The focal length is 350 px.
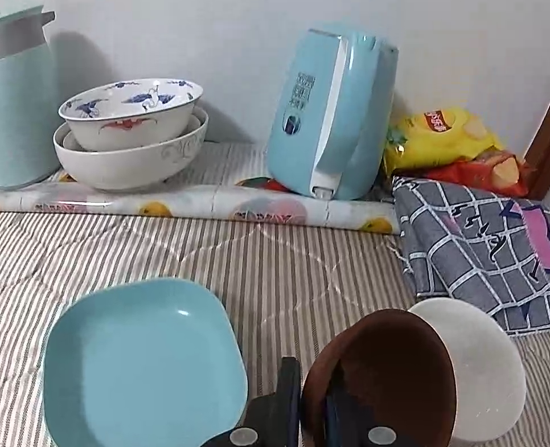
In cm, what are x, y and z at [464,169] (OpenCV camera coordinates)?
(25.6, -8.2, 42.6)

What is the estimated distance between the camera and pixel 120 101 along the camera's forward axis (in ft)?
1.457

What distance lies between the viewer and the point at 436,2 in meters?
0.396

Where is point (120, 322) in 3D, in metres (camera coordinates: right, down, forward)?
(-0.125, 0.074, 0.252)

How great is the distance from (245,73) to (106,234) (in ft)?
0.958

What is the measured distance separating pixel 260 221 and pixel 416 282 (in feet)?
0.582

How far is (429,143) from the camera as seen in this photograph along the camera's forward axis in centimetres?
43.6

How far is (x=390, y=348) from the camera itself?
11.2 centimetres

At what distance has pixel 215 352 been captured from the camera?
24.2 cm

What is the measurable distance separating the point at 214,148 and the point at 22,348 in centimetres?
36.8

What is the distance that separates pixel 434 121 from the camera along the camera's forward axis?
45.9cm

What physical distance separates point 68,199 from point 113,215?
0.061 m

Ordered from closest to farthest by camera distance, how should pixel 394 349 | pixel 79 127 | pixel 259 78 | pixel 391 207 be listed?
pixel 394 349
pixel 79 127
pixel 391 207
pixel 259 78

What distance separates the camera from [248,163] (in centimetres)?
48.4

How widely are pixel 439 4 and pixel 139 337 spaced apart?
1.821 feet

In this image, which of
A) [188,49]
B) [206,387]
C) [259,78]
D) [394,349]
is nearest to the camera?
[394,349]

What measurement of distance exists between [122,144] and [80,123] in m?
0.055

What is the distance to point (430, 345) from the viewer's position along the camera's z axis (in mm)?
107

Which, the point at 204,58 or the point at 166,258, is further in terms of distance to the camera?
the point at 204,58

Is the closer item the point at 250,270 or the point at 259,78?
the point at 250,270

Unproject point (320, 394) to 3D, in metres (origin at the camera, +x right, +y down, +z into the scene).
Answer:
(0.012, 0.048, 0.089)

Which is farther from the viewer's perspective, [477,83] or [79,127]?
[477,83]

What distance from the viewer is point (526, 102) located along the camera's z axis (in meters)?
0.482
